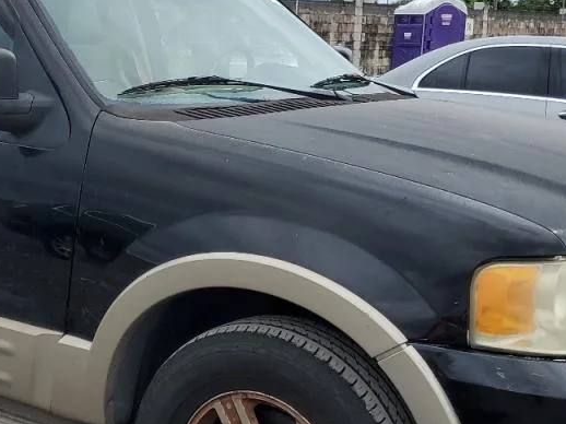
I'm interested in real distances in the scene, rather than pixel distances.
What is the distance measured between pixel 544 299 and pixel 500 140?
30.2 inches

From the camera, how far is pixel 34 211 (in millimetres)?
3156

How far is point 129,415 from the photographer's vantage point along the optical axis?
126 inches

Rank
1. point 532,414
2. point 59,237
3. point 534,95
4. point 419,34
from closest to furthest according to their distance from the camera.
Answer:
point 532,414 → point 59,237 → point 534,95 → point 419,34

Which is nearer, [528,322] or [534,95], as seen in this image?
[528,322]

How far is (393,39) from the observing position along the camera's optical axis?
17.9 m

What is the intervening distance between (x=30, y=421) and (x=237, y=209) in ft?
3.35

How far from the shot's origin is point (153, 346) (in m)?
3.20

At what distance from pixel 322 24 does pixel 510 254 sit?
18.4m

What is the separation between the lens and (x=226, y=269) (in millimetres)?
2860

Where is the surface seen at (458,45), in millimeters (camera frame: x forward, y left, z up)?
(8980, -1352, 1297)

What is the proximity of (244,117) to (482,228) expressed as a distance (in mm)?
893

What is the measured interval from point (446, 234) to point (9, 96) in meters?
1.30

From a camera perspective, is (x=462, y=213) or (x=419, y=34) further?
(x=419, y=34)

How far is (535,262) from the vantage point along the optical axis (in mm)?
2649

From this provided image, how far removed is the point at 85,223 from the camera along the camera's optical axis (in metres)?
3.08

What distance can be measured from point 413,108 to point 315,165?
936 mm

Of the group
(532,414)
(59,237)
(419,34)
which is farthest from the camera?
(419,34)

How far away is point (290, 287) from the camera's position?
9.15ft

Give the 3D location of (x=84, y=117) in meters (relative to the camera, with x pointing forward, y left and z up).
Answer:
(3.15, 0.57, 0.27)

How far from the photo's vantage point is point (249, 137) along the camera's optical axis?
3.06 m

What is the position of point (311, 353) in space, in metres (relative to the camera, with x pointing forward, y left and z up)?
(2.77, -0.07, -0.35)
